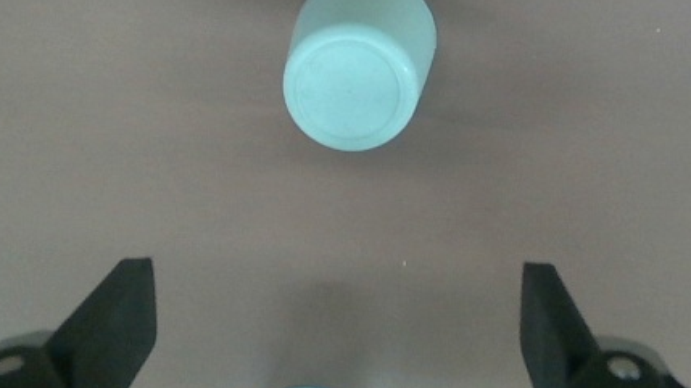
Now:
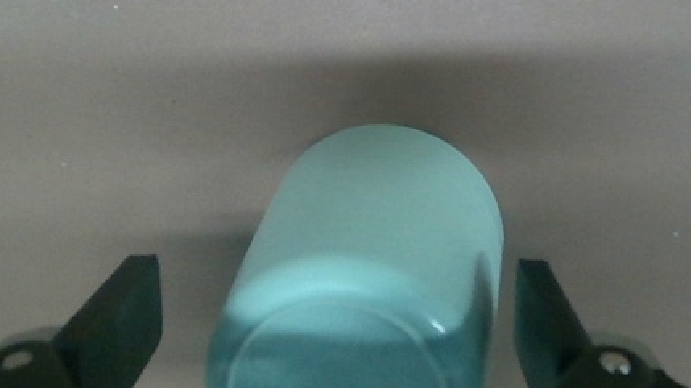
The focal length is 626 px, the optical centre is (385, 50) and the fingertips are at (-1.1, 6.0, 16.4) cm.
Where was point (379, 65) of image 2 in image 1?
out of view
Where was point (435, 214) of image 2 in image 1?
[405, 20]
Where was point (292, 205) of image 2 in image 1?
[322, 5]
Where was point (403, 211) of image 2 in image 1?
[388, 14]
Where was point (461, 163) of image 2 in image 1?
[420, 0]
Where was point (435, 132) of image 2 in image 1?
out of view
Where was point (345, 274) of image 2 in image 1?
[359, 32]
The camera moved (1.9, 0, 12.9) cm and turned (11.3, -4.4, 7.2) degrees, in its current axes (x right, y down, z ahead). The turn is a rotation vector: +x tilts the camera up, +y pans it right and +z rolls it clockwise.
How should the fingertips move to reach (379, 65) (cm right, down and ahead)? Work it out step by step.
Match in image 1: out of view, so can't triangulate
Estimated depth ~ 19.6 cm
Right of the camera = (x - centre x) * depth / focal length = (379 - 385) * 19.6 / 626 = -0.2 cm
Down from the camera = (y - centre y) * depth / focal length = (65 - 50) * 19.6 / 626 = 0.5 cm
From the fingertips = (right, down, depth) - fingertips = (-0.2, 0.5, 19.6) - (-1.1, 6.0, 16.4) = (0.9, -5.5, 3.2) cm
Would the fingertips close on that exact spot? no
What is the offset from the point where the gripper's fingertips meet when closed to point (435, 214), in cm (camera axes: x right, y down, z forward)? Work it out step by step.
Match in image 1: (405, 20)
Lens distortion: small
With the camera's turn undone = (405, 20) rotated by (-11.3, 4.4, -7.2) degrees = (458, 139)
Shift in y = 139 - 214 = -75 px
Pixels from centre = 139 - 50 = 89 px
Depth = (focal length * move down - pixels from centre * move ahead) / shift = (626 * 0 - 89 * 12.9) / (-75) = (0 - 1148.1) / (-75) = -1148.1 / (-75) = 15.3 cm
Right of the camera = (x - centre x) * depth / focal length = (435 - 385) * 15.3 / 626 = 1.2 cm
Down from the camera = (y - centre y) * depth / focal length = (214 - 50) * 15.3 / 626 = 4.0 cm
From the fingertips = (right, down, depth) - fingertips = (1.2, 4.0, 15.3) - (-1.1, 6.0, 16.4) = (2.3, -2.0, -1.1) cm
Would the fingertips close on that exact spot? no
